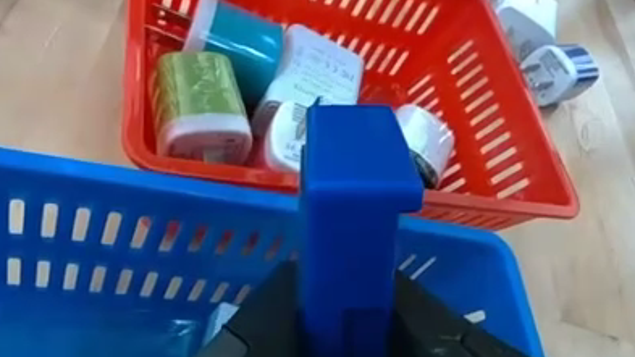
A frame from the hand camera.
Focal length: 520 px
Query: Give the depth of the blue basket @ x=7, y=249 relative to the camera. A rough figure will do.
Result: 12cm
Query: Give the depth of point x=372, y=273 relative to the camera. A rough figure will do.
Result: 7cm
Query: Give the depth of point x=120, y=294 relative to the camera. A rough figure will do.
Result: 14cm
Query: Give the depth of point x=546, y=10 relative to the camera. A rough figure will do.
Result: 34cm
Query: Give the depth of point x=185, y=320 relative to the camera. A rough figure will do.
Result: 15cm
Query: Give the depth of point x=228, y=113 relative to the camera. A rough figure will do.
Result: 17cm
